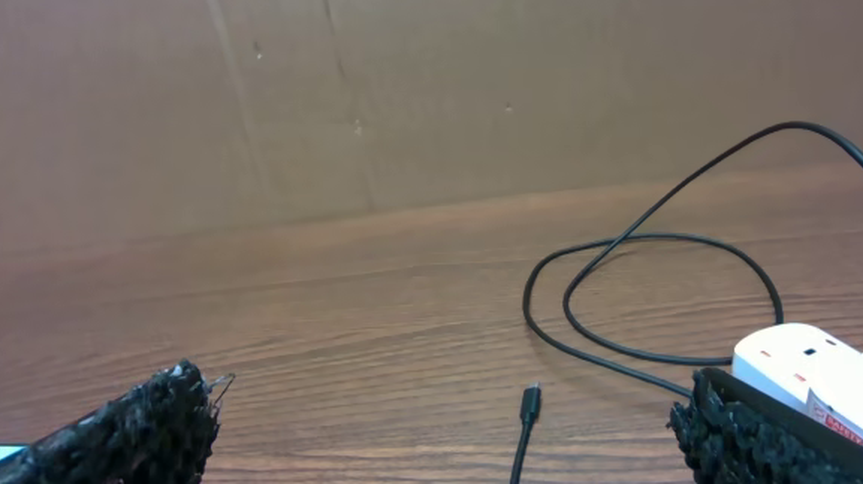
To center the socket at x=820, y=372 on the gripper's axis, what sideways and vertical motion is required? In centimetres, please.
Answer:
Shift 18.9 centimetres right and 10.9 centimetres down.
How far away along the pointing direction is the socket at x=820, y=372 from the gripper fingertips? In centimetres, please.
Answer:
Estimated 12.3 centimetres.
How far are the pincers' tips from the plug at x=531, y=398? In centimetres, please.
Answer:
Looks like 24.6 centimetres.
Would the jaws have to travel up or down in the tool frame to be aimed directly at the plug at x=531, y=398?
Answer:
You'd move down.
